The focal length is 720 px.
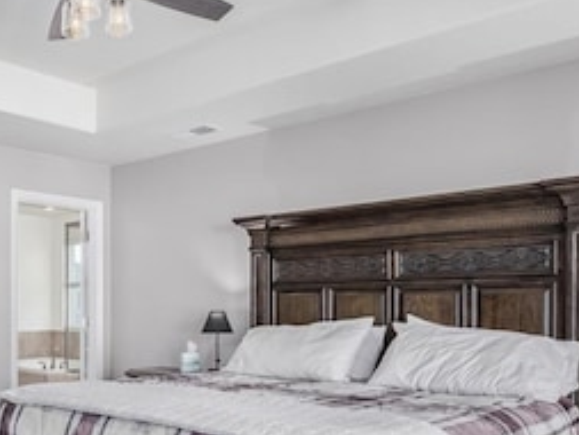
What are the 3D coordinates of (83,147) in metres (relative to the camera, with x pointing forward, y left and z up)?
(5.39, 1.57, 0.53)

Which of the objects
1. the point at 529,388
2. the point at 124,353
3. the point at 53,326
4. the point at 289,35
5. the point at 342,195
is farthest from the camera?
the point at 53,326

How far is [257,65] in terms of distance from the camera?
4.13 meters

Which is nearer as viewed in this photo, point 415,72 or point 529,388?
point 529,388

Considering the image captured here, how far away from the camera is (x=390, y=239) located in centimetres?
436

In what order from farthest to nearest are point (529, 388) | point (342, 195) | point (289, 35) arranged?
point (342, 195) > point (289, 35) > point (529, 388)

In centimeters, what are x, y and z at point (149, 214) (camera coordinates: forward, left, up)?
(580, 115, 3)

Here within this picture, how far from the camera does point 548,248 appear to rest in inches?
153

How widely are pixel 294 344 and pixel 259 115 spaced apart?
1.52 metres

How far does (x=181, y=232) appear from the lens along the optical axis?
558 cm

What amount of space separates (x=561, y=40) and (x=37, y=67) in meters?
2.98

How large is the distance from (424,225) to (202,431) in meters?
2.36

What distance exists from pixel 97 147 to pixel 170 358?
1.73 m

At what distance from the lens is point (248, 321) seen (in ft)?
16.6

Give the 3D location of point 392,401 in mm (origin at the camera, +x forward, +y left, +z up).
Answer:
(3133, -431, -799)

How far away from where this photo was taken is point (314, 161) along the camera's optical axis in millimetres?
4955

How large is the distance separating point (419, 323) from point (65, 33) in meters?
2.36

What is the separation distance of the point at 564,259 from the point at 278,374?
156 centimetres

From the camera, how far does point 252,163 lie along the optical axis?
527cm

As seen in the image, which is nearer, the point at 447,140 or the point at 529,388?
the point at 529,388

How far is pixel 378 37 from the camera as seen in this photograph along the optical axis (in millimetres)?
3678

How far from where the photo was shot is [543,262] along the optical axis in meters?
3.89

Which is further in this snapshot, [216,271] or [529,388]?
[216,271]
